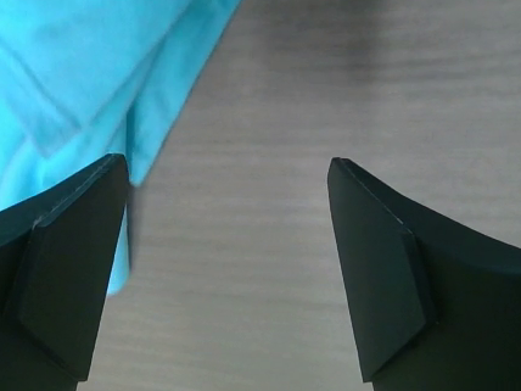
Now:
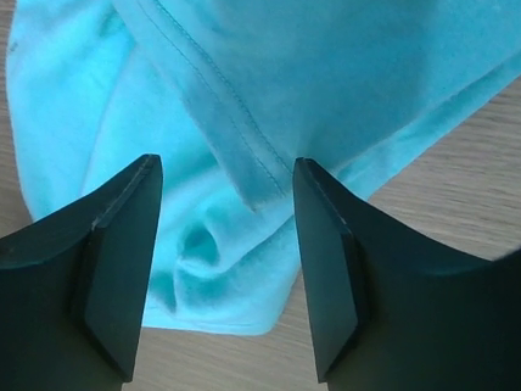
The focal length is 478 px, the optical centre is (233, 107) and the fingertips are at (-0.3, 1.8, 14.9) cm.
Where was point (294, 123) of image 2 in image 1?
[66, 81]
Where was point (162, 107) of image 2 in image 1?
out of view
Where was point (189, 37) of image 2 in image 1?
out of view
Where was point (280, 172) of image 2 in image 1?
[61, 121]
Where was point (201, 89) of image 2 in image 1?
out of view
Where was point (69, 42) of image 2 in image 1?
out of view
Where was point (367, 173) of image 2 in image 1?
[153, 117]
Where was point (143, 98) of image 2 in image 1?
out of view
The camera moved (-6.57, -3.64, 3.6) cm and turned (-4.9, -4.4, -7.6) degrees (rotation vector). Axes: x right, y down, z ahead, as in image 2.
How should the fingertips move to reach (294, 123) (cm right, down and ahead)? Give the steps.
Match in image 1: (66, 81)
Lens distortion: small
Without the rotation = (66, 81) rotated by (4.9, 4.4, 7.6) degrees = (112, 22)
Shift in x = 112 − 294 = -182 px
Pixels from centre = 112 − 233 = -121 px
Depth = (focal length × move right − pixels from centre × move ahead) / shift = (478 × (-6.57) − (-121) × 3.6) / (-182) = (-3140.46 − (-435.6)) / (-182) = -2704.86 / (-182) = 14.9 cm
Right of the camera = (x − centre x) × depth / focal length = (294 − 233) × 14.9 / 478 = 1.9 cm
Down from the camera = (y − centre y) × depth / focal length = (123 − 107) × 14.9 / 478 = 0.5 cm
From the fingertips = (right, down, depth) − fingertips = (1.9, 0.5, 14.9) − (-0.3, 1.8, 14.9) = (2.2, -1.3, 0.0) cm
Between the fingers? maybe
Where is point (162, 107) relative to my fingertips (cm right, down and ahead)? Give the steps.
Match in image 1: out of view, so can't triangulate
Depth by eye ≈ 18.1 cm
Right of the camera = (x − centre x) × depth / focal length = (162 − 233) × 18.1 / 478 = -2.7 cm
Down from the camera = (y − centre y) × depth / focal length = (107 − 107) × 18.1 / 478 = 0.0 cm
From the fingertips = (right, down, depth) − fingertips = (-2.7, 0.0, 18.1) − (-0.3, 1.8, 14.9) = (-2.4, -1.8, 3.2) cm
Between the fingers? no
